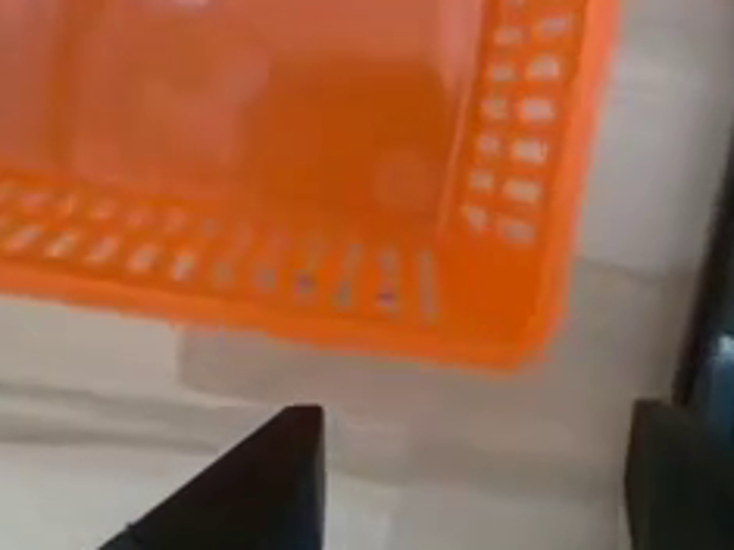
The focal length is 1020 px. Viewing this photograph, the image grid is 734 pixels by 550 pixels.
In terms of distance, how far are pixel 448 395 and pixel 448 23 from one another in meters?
0.08

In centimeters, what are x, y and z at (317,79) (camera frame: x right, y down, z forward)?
(-1.0, -4.1, 21.6)

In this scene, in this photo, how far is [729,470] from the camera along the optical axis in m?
0.09

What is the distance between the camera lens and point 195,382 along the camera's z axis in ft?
0.75

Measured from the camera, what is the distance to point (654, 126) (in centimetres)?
22.0

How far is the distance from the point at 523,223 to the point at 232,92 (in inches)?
2.90

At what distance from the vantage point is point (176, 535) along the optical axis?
2.85 inches

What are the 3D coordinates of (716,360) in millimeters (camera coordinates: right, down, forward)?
(72, 18, 207)

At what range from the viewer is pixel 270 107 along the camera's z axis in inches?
8.53

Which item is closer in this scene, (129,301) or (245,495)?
(245,495)

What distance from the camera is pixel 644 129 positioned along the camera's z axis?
0.22 meters

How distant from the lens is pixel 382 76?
216 mm

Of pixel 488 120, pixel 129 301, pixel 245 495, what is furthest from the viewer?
pixel 488 120

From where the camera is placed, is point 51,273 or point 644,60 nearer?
point 51,273

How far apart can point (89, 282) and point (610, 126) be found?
0.12 metres

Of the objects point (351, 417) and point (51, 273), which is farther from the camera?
point (351, 417)

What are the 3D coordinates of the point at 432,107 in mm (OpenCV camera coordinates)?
(14, -36, 217)

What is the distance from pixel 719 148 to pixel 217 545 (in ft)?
0.59

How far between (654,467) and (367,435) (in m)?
0.14

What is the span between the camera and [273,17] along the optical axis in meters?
0.21

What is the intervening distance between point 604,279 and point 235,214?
8.2 cm

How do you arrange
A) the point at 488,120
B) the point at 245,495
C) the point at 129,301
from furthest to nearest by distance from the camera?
1. the point at 488,120
2. the point at 129,301
3. the point at 245,495

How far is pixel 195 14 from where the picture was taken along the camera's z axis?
214 mm
